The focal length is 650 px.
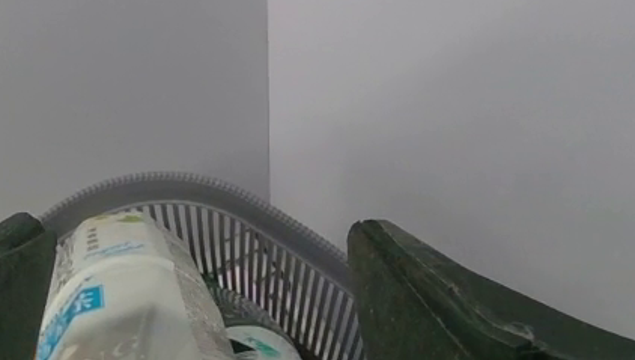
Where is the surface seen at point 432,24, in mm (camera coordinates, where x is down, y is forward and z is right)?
(-80, 344, 58)

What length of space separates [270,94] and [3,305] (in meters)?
0.393

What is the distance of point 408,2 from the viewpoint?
34.8 centimetres

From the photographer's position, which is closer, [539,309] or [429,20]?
[539,309]

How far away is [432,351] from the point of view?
10.2 centimetres

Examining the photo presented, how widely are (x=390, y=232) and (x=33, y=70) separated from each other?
0.284 meters

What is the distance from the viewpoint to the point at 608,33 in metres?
0.280

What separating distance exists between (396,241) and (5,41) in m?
0.278

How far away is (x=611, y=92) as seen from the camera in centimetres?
29.1

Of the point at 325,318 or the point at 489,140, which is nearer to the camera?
the point at 325,318

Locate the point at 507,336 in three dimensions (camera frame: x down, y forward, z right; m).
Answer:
(0.019, 0.085, 0.023)

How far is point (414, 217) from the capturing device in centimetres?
42.5

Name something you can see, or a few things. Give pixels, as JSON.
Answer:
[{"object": "clear bottle", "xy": [125, 332]}]

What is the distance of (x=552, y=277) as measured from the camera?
363mm

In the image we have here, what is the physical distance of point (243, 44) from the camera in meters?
0.439

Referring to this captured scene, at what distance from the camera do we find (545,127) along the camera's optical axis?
32.3 centimetres

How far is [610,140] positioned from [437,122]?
9.3 centimetres

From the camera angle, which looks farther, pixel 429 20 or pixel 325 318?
pixel 429 20
